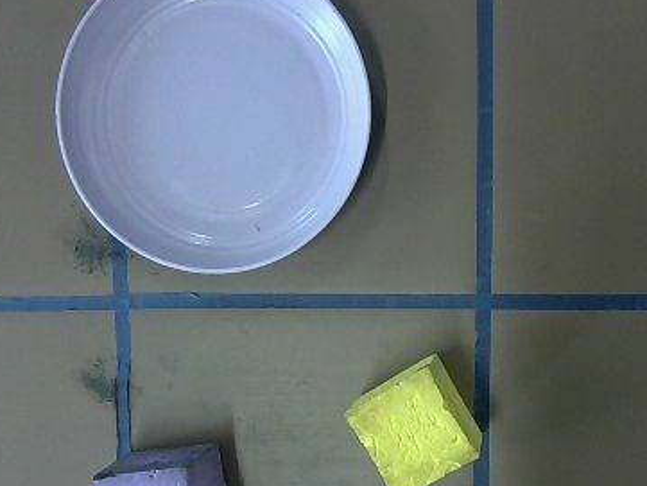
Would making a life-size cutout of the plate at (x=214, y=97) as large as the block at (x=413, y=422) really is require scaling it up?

no

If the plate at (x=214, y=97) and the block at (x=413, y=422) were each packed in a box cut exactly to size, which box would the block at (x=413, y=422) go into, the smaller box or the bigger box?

the smaller box

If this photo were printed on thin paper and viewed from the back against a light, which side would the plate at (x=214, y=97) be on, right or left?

right

